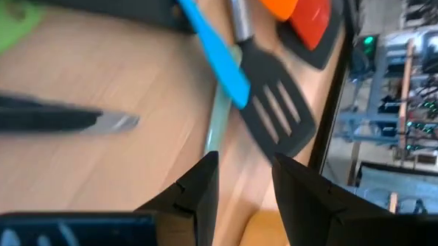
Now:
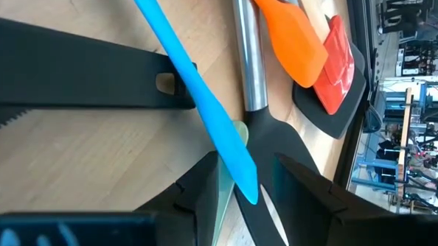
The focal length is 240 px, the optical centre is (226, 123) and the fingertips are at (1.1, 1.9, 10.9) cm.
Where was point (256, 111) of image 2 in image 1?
[245, 41]
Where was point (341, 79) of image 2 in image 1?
[317, 16]
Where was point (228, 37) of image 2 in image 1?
out of view
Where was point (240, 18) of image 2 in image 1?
out of view
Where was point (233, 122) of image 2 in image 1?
[227, 49]
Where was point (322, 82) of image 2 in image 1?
[299, 17]
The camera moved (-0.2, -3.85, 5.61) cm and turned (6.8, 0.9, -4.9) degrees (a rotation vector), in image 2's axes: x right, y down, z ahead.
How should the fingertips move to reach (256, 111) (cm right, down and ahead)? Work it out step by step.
In image 1: (245, 41)
Lens distortion: small
With the camera's turn undone = (245, 41) rotated by (-6.8, -0.9, 4.9) degrees = (246, 73)
Parallax in y = 73 - 111 = -38 px
Pixels from centre = 73 - 123 = -50 px
Depth = (focal length * move down - pixels from centre * move ahead) / parallax = (240 * (-3.85) - (-50) * 5.61) / (-38) = (-924 - (-280.5)) / (-38) = -643.5 / (-38) = 16.9 cm
Right of the camera = (x - centre x) * depth / focal length = (256 - 226) * 16.9 / 240 = 2.1 cm
Down from the camera = (y - centre y) * depth / focal length = (111 - 123) * 16.9 / 240 = -0.8 cm
Offset = (right, down, depth) - fingertips = (2.1, -0.8, 16.9) - (1.1, 1.9, 10.9) = (1.0, -2.7, 6.0) cm
Between the fingers? no
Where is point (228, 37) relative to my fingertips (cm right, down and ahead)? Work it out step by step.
In image 1: out of view, so can't triangulate
Depth ~ 14.8 cm
Right of the camera = (x - centre x) * depth / focal length = (228 - 226) * 14.8 / 240 = 0.1 cm
Down from the camera = (y - centre y) * depth / focal length = (37 - 123) * 14.8 / 240 = -5.3 cm
Offset = (right, down, depth) - fingertips = (0.1, -5.3, 14.8) - (1.1, 1.9, 10.9) = (-1.0, -7.2, 3.9) cm
Between the fingers? no
